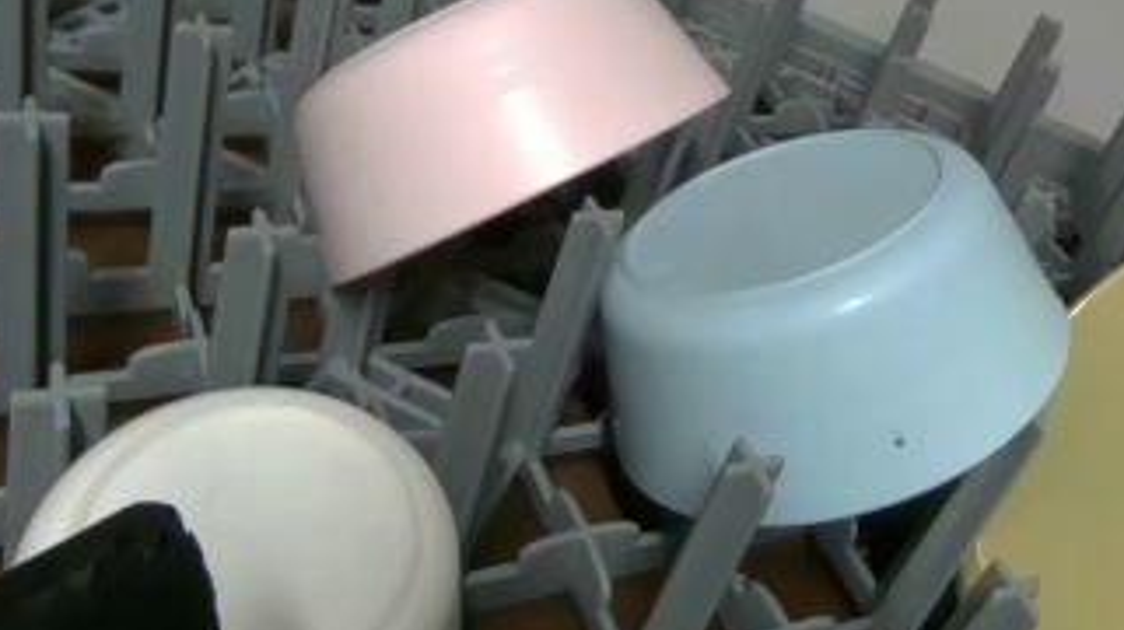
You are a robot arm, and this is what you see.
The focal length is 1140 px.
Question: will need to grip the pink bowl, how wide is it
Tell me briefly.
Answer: Looks like 2.0 inches.

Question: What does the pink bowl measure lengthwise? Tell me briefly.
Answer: close to 3.9 inches

